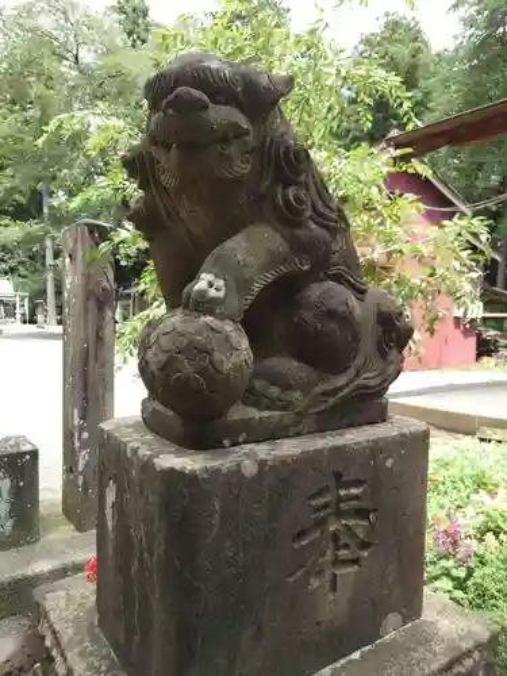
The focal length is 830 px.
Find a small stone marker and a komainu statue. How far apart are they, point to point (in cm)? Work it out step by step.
Small stone marker: at (87, 367), depth ≈ 266.9 cm
Komainu statue: at (249, 256), depth ≈ 159.9 cm
Offset in the image plane ≈ 58.3 cm
Depth offset = 266.9 − 159.9 = 107.0 cm
Total distance = √(offset in the image plane² + depth offset²) = √(58.3² + 107.0²) = 121.9 cm
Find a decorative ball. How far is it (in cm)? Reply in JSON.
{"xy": [195, 364], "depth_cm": 147.6}
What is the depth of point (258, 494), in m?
1.55
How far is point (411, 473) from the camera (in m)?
1.78
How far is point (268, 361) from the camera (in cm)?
168.6
